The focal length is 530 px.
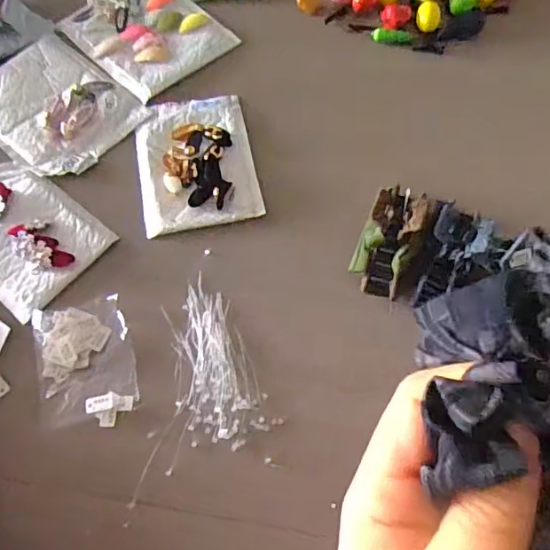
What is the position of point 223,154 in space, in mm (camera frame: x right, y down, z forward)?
(-59, -136, 600)

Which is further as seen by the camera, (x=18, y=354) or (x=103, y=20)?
(x=103, y=20)

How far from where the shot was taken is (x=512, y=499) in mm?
130

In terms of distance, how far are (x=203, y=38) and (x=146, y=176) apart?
0.217 m

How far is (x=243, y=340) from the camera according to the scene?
19.94 inches

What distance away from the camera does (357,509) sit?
0.491ft

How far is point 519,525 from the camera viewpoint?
0.130 metres

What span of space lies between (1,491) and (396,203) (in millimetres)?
443

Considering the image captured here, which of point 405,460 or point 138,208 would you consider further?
point 138,208

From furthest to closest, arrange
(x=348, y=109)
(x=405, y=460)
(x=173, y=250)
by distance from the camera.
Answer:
(x=348, y=109) > (x=173, y=250) > (x=405, y=460)

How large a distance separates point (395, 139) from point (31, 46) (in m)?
0.478

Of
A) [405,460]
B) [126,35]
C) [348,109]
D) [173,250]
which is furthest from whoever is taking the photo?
[126,35]

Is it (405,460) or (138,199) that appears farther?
(138,199)

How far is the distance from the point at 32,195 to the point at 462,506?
561mm

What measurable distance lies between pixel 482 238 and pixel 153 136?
0.379 meters

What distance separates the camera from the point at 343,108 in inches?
24.53

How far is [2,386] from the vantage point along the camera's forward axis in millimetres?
493

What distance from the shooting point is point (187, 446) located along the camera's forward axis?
463mm

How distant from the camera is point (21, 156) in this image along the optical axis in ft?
1.988

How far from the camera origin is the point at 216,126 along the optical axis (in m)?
0.617

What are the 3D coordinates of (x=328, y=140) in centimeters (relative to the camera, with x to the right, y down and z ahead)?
(6.2, -15.4, 60.7)

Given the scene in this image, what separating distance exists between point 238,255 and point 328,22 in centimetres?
36.1

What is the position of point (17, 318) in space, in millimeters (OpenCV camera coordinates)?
(-251, 43, 515)
